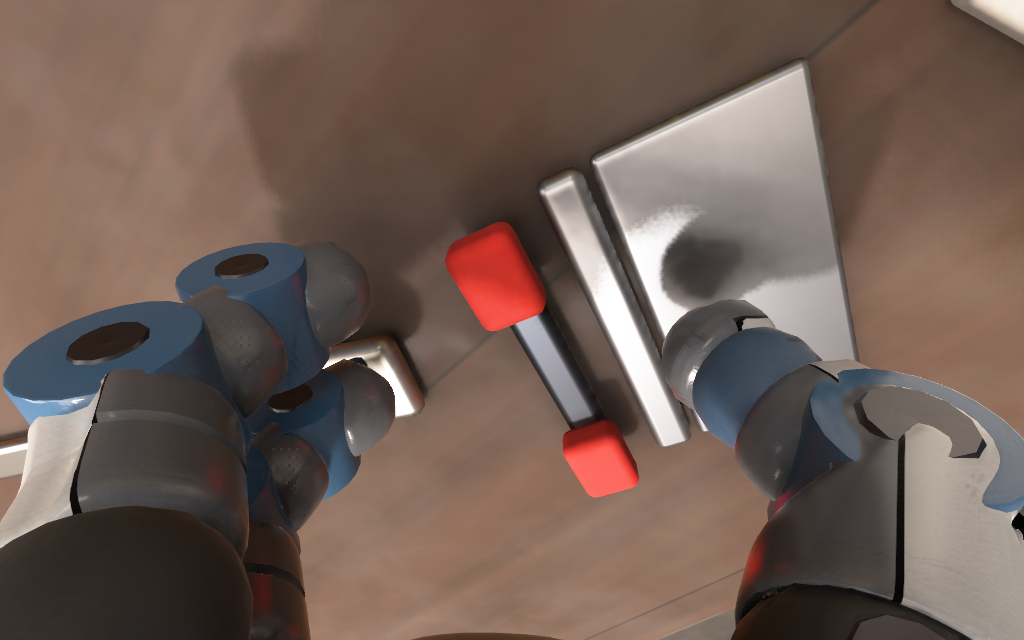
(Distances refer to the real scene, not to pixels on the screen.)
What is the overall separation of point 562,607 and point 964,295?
0.177 meters

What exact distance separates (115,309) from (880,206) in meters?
0.150

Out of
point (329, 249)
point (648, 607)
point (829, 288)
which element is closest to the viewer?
point (329, 249)

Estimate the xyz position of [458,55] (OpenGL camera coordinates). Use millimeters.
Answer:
(-11, 53, -102)

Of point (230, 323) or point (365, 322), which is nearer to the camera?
point (230, 323)

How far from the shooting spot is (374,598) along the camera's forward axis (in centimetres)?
21.5

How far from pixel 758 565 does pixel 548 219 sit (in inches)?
3.08

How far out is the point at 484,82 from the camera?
0.105 m

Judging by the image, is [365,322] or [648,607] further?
[648,607]

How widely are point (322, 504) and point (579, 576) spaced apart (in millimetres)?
101

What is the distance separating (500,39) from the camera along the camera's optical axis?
100 mm

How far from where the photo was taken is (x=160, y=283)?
0.134 meters

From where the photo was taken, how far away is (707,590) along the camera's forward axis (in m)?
0.202

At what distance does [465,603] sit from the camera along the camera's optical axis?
214 mm

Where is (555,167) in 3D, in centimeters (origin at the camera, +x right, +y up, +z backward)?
(1.0, 3.4, -11.4)

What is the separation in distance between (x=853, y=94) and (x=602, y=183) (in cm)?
5.2

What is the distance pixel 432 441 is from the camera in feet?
0.533

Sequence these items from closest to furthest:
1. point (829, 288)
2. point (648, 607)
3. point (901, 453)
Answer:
1. point (901, 453)
2. point (829, 288)
3. point (648, 607)

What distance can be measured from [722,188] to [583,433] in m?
0.071

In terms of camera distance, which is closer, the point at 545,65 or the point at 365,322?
the point at 545,65

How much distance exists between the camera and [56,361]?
0.067m

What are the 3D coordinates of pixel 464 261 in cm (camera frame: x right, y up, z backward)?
(-1.0, 1.2, -10.7)

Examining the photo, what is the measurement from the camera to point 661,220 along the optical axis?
11.5cm
